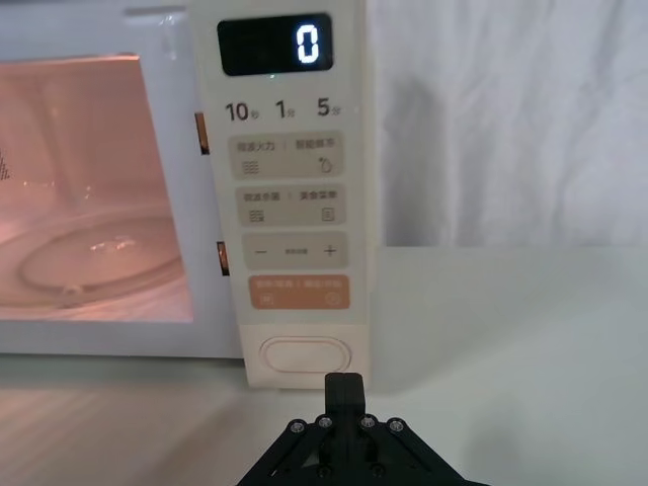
- Given the button located at (305, 355) and the surface at (110, 288), return the one closer to the camera.
= button located at (305, 355)
- Compare the surface at (139, 212) with the surface at (91, 446): which one is closer to the camera?
= surface at (91, 446)
- Range to the surface at (87, 78), in cm? Round it. Number only.
= 47
- From the camera, how far is the surface at (461, 110), in cm? Round it. Number only.
= 50
- Does the gap between the lens and the surface at (177, 104) exceed 30 cm?
= No.
- Estimate the distance that separates the surface at (87, 78) and the surface at (212, 31). Answer in cm. Round it. Number only.
= 38
- Let me know the depth of the surface at (212, 31). Answer in cm. Round it. Number only.
= 18
- Q: distance between the surface at (461, 110) and the button located at (305, 355), in cm? Round it. Number only.
= 39
